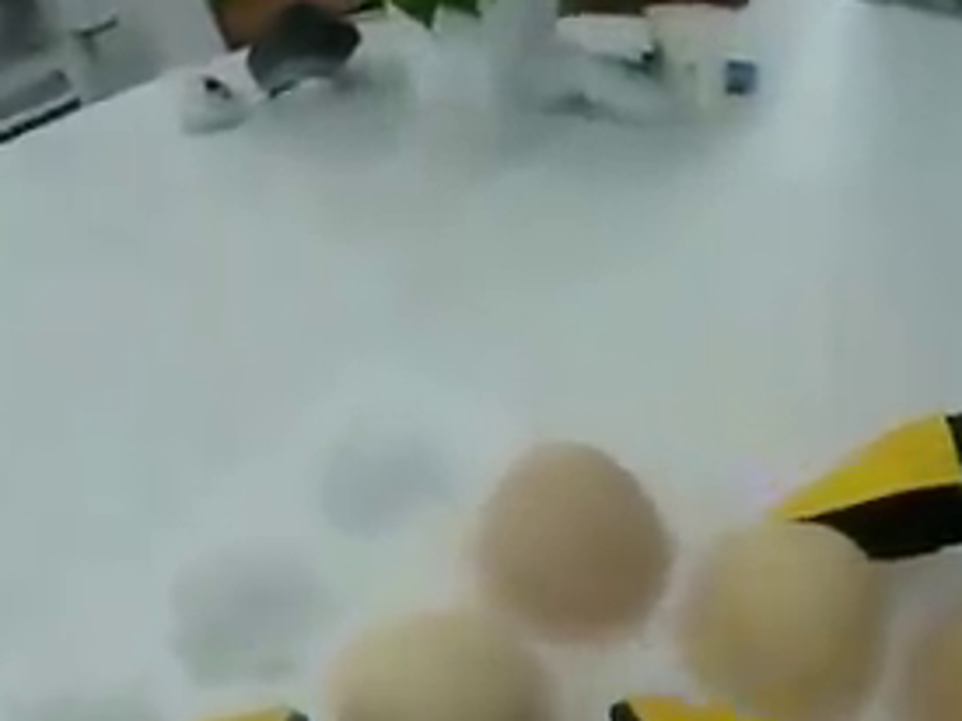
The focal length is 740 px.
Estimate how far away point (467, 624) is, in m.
0.13
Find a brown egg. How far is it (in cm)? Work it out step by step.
Position in the image: (571, 544)
Endpoints: (494, 488), (655, 601)
Apparent size = √((655 - 494)² + (601 - 488)²) = 197 px
Physical size ≈ 4.2 cm
Depth = focal length · physical size / apparent size = 740 · 4.2 / 197 = 15.8 cm
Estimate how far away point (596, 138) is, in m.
0.50
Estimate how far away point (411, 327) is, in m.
0.31
